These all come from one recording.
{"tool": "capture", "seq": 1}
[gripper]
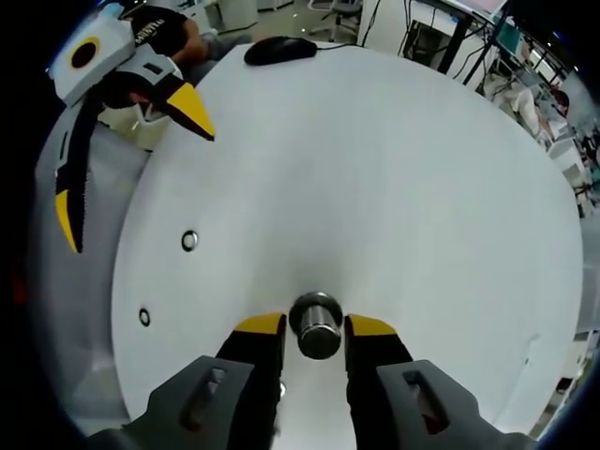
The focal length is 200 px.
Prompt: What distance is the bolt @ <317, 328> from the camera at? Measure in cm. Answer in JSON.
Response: {"result_cm": 7.9}

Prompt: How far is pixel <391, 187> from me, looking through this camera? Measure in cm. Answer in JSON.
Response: {"result_cm": 15.8}

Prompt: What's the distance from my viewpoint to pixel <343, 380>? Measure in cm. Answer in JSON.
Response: {"result_cm": 12.2}

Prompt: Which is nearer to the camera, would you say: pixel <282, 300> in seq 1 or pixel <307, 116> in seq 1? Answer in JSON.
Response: {"result": "pixel <282, 300> in seq 1"}

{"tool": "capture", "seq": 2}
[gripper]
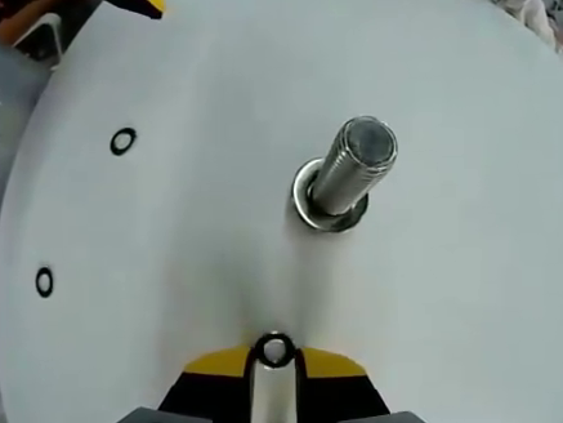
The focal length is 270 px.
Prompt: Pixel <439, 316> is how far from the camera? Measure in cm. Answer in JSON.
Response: {"result_cm": 12.4}

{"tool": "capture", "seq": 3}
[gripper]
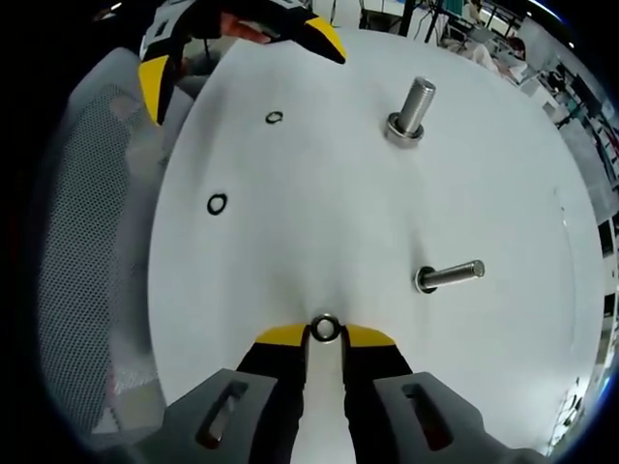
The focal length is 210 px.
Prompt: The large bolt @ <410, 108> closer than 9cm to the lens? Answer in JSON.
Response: {"result": false}

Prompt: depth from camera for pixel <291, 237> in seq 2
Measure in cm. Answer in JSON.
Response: {"result_cm": 13.0}

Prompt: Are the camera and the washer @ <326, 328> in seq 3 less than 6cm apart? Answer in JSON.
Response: {"result": false}

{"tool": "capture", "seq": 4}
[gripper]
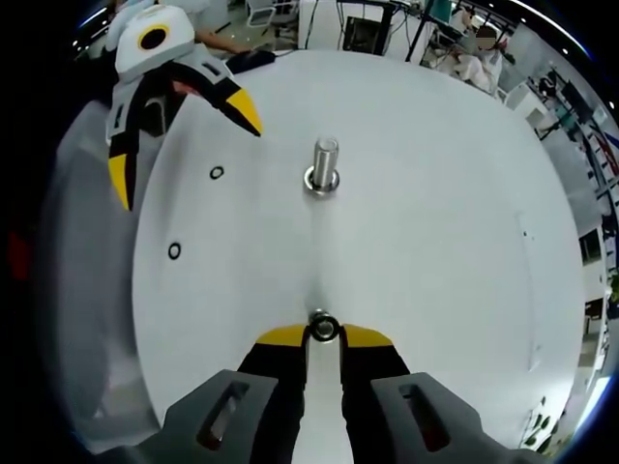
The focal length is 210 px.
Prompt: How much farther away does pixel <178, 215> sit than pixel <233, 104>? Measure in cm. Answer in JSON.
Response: {"result_cm": 5.4}

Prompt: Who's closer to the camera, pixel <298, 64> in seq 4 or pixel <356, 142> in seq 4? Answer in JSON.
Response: {"result": "pixel <356, 142> in seq 4"}

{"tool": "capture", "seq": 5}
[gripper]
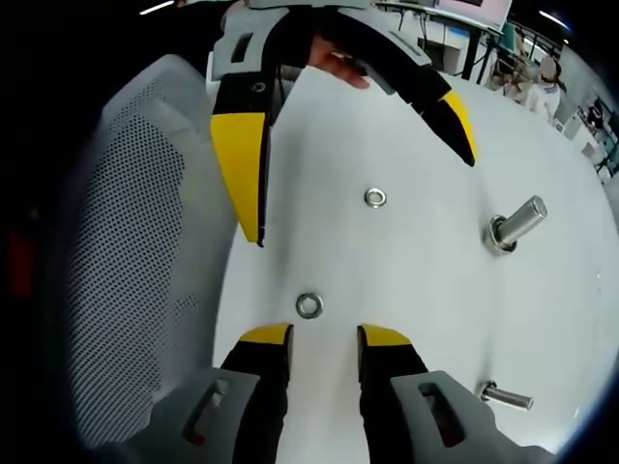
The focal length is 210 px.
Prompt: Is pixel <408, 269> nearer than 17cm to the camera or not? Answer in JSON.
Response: {"result": true}

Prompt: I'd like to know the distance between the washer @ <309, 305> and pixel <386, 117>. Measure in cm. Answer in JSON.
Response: {"result_cm": 22.4}

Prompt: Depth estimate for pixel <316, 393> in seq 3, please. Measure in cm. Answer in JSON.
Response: {"result_cm": 10.6}

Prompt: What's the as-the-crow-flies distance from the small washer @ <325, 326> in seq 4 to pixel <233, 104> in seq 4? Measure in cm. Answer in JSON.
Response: {"result_cm": 18.5}

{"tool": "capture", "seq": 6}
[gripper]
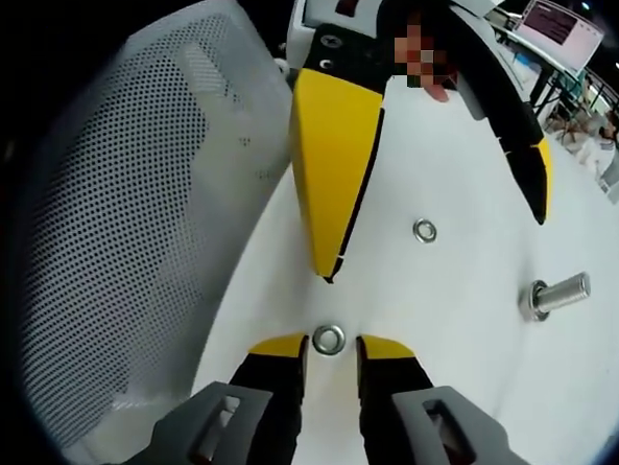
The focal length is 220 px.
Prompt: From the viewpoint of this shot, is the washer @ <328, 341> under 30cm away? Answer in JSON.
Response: {"result": true}

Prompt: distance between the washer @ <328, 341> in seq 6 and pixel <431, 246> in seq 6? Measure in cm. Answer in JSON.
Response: {"result_cm": 9.4}

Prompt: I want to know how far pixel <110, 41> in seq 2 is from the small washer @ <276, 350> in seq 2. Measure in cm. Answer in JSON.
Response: {"result_cm": 25.8}

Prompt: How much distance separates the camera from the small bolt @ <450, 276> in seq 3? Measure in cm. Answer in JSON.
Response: {"result_cm": 9.2}

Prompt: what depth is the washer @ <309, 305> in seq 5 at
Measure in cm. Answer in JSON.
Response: {"result_cm": 13.6}

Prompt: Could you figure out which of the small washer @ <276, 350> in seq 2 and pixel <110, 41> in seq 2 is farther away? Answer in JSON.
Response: {"result": "pixel <110, 41> in seq 2"}

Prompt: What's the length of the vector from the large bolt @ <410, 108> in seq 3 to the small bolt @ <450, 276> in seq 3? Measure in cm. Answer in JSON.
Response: {"result_cm": 12.5}

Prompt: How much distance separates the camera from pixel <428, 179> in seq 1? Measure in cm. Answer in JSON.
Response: {"result_cm": 16.0}

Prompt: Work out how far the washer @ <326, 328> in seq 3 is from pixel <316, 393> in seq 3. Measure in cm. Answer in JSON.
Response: {"result_cm": 4.8}

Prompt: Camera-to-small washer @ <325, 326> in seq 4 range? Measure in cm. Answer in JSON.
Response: {"result_cm": 12.3}

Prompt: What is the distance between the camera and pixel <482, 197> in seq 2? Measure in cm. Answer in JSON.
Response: {"result_cm": 14.4}

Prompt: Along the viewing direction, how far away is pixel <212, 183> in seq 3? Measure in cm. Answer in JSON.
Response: {"result_cm": 15.0}

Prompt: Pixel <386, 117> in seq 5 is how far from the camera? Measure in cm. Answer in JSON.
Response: {"result_cm": 20.7}

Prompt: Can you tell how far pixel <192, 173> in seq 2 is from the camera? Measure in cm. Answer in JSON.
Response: {"result_cm": 13.6}

